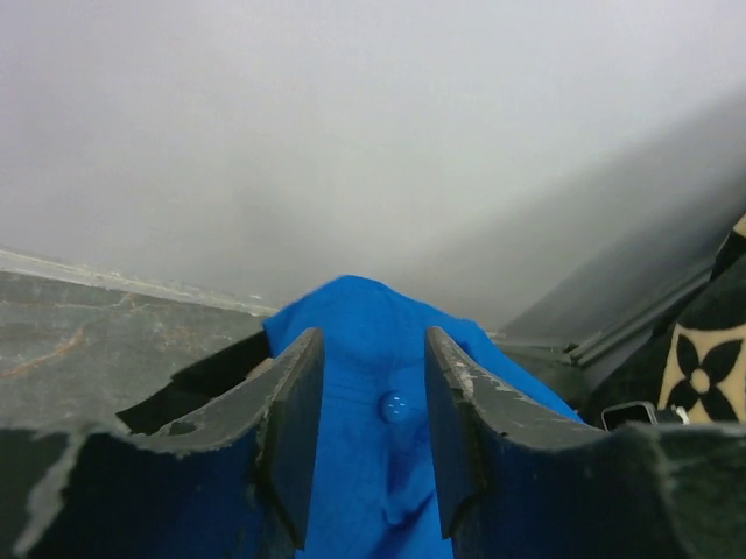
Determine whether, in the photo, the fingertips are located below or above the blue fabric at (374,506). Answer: above
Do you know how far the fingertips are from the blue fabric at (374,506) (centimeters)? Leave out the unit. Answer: 9.8
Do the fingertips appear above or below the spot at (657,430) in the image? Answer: above
